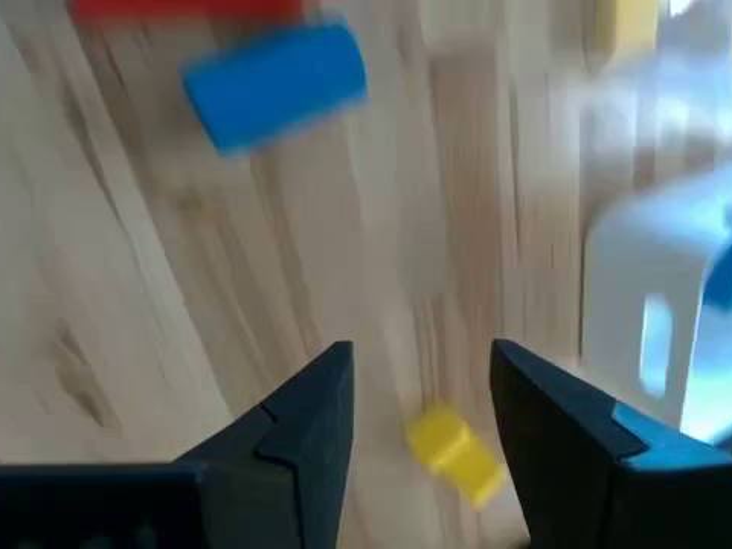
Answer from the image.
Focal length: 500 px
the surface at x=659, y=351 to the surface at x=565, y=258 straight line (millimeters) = 78
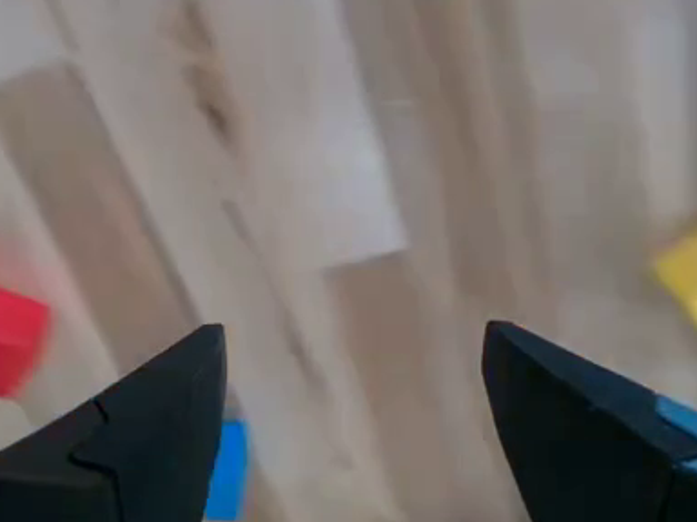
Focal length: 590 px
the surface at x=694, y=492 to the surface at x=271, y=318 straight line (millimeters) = 189
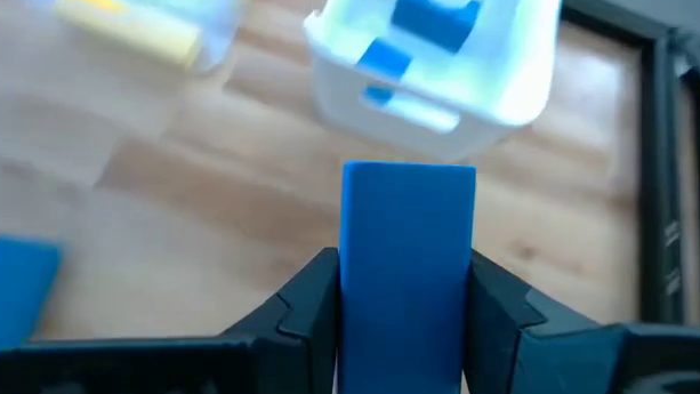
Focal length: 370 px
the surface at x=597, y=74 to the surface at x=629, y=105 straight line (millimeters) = 39
